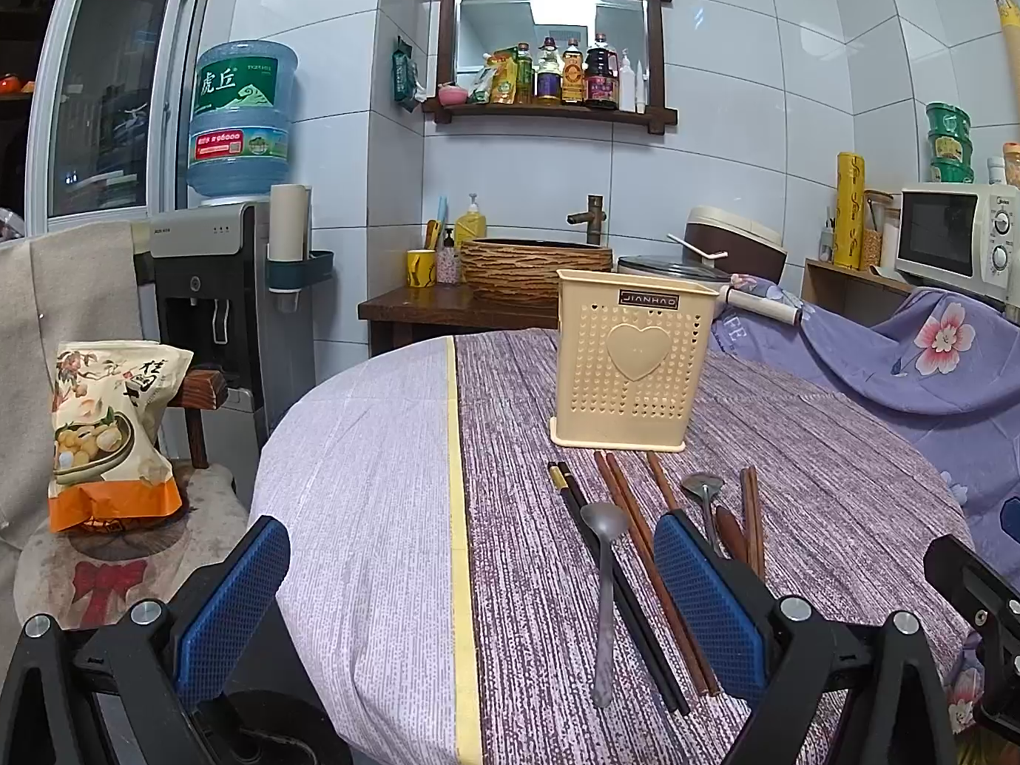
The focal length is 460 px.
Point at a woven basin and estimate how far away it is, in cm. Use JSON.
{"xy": [508, 270], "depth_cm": 98.5}
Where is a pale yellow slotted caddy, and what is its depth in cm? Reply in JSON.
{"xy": [631, 334], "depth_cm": 36.7}
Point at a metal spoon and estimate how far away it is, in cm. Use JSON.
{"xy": [606, 521], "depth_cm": 28.8}
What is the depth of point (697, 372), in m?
0.37
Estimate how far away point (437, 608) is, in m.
0.23
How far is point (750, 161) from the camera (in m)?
1.10
